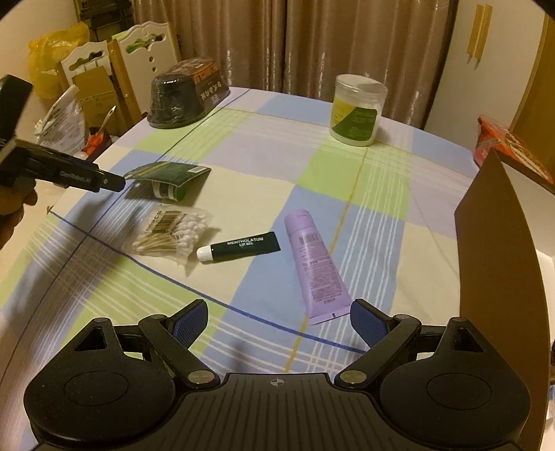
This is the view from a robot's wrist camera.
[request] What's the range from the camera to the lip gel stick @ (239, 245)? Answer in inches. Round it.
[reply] Looks like 10in.
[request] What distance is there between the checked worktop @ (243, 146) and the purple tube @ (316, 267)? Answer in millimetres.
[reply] About 235mm apart.
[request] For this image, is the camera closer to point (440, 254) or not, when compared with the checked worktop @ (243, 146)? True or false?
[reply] True.
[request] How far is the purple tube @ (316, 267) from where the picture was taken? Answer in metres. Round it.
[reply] It's roughly 0.24m from the lens.
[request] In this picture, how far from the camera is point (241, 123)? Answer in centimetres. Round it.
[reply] Its depth is about 42cm.
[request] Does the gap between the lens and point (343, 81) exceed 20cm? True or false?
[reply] True.
